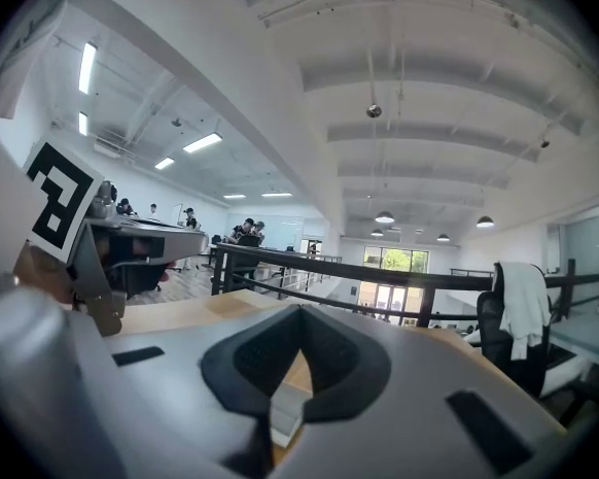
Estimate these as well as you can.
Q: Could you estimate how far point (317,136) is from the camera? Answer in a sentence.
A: The camera sees point (317,136) at a depth of 2.72 meters.
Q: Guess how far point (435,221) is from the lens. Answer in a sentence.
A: The distance from the camera to point (435,221) is 4.95 meters.
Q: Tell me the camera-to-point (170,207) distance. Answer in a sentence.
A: The distance between the lens and point (170,207) is 4.52 meters.
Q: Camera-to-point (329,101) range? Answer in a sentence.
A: In camera coordinates, point (329,101) has a depth of 2.20 meters.
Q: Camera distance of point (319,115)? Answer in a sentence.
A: Looking through the camera, point (319,115) is about 2.59 meters away.
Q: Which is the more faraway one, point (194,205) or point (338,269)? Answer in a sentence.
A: In this photo, of point (194,205) and point (338,269), the more distant one is point (194,205).
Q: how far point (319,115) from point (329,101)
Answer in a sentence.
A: The direct distance between point (319,115) and point (329,101) works out to 0.42 meters.
